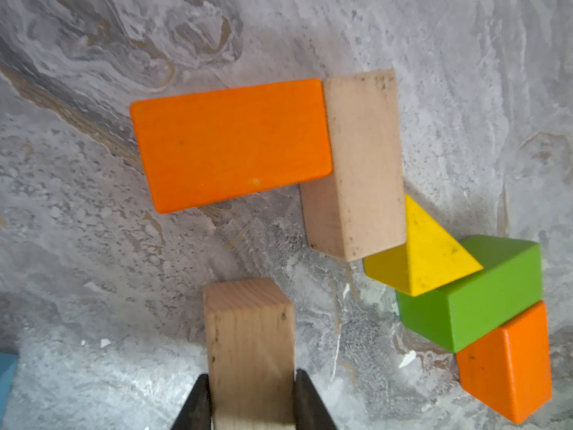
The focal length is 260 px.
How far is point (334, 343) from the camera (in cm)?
13.1
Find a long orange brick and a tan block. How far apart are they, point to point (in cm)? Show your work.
Long orange brick: at (239, 141), depth ≈ 7.7 cm
Tan block: at (249, 311), depth ≈ 8.1 cm
Offset across the image ≈ 4.8 cm
Depth offset = 8.1 - 7.7 = 0.4 cm
Total distance = sqrt(offset across the image^2 + depth offset^2) = sqrt(4.8^2 + 0.4^2) = 4.8 cm
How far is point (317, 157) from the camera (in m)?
0.084
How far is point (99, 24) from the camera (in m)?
0.086
